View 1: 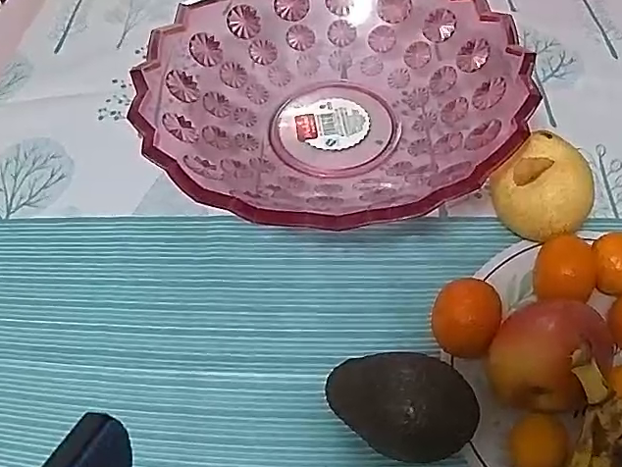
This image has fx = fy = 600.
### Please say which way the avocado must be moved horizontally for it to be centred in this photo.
left

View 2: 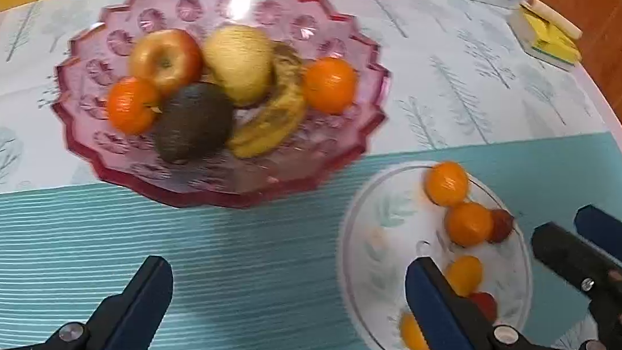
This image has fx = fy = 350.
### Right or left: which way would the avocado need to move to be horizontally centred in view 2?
right

